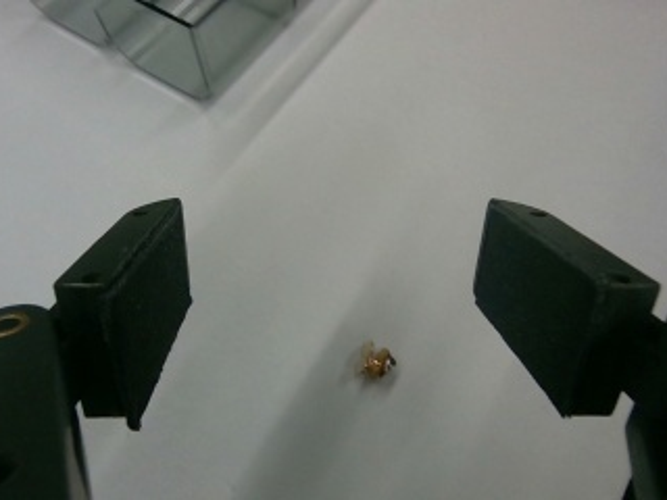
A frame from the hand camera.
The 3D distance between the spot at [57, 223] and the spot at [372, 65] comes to 6.0in.
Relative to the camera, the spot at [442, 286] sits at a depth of 6.5in.
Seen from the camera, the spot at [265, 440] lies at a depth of 5.6in.
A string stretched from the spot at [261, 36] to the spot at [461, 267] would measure 5.2in.
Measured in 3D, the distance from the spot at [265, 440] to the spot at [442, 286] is 3.2in.
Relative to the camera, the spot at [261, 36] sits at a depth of 7.8in.
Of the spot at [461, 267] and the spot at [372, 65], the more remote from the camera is the spot at [372, 65].
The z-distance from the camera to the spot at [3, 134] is 7.4in.
